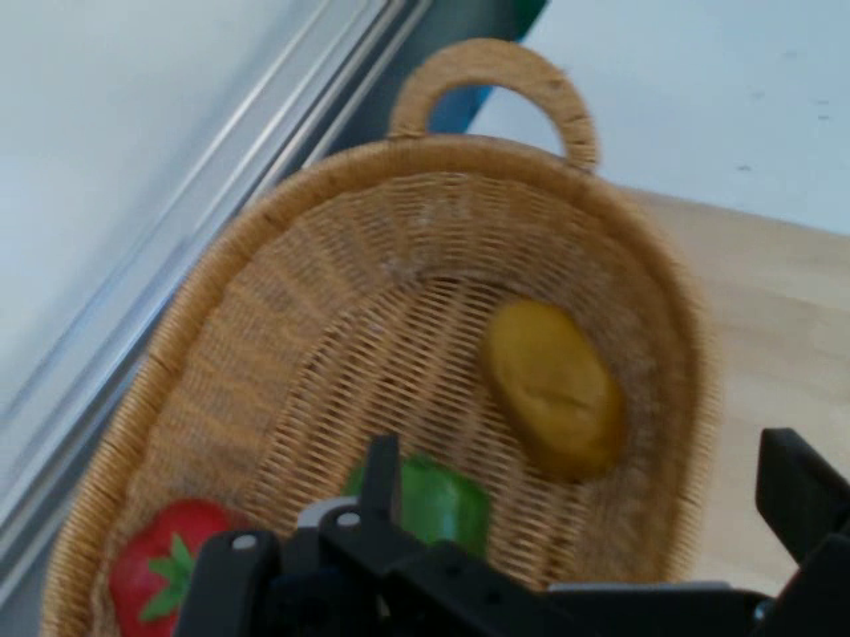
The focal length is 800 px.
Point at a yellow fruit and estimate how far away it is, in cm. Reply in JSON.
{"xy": [553, 385], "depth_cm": 37.7}
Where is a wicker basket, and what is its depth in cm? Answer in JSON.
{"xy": [326, 325], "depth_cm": 46.9}
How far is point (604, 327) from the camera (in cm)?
42.7
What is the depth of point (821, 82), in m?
0.51
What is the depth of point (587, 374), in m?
0.38
